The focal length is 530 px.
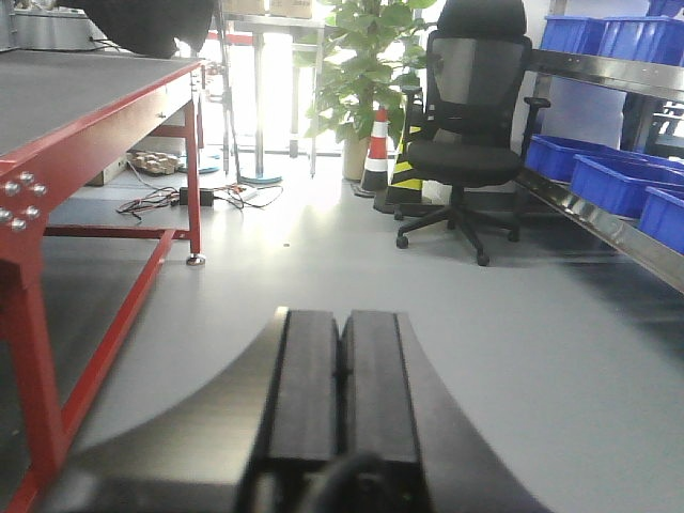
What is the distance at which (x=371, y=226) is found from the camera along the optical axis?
2633mm

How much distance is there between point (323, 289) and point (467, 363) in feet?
2.01

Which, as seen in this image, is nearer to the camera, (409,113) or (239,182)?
(409,113)

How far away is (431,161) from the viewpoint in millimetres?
2180

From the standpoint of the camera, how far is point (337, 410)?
0.09 m

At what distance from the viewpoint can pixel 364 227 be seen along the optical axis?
2613 millimetres

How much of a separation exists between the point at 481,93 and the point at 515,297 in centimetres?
103.9

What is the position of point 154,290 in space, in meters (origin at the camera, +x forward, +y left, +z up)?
(1.921, 0.645, -0.218)

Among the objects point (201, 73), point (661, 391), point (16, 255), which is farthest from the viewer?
point (201, 73)

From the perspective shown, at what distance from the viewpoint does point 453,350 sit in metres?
1.68

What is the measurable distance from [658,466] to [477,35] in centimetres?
189.7

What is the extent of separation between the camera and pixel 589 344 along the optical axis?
1.76 meters

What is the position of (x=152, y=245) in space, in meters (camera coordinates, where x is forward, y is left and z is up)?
(2.279, 0.774, -0.065)

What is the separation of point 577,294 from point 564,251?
1.390ft

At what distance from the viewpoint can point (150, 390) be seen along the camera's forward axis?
142.0 centimetres

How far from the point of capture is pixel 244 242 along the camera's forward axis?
236.2 cm

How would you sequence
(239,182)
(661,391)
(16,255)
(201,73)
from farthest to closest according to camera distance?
(239,182)
(201,73)
(661,391)
(16,255)

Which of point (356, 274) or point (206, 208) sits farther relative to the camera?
point (206, 208)

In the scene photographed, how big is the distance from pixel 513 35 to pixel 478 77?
23.0 centimetres

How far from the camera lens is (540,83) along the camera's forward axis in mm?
2607

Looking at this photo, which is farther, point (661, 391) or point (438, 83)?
point (438, 83)

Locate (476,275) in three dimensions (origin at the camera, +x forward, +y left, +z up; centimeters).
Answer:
(218.7, -59.8, -18.6)

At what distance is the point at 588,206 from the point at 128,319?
167.2cm
